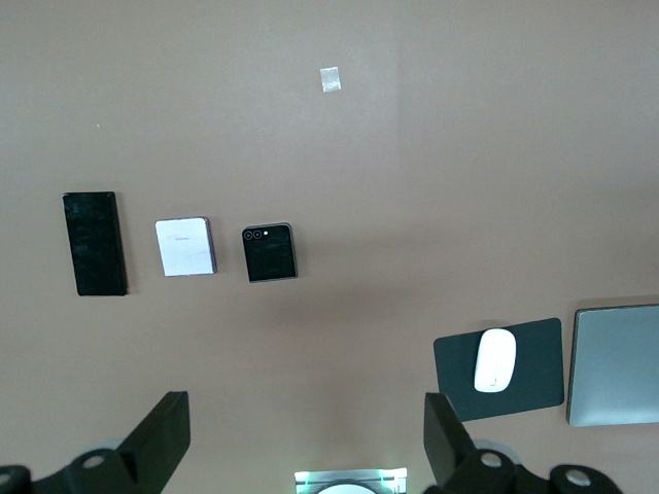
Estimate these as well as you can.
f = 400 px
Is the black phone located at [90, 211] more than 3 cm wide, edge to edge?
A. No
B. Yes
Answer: B
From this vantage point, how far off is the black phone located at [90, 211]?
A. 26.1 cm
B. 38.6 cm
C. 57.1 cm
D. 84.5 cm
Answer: C
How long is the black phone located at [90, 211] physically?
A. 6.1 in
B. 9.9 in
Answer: A
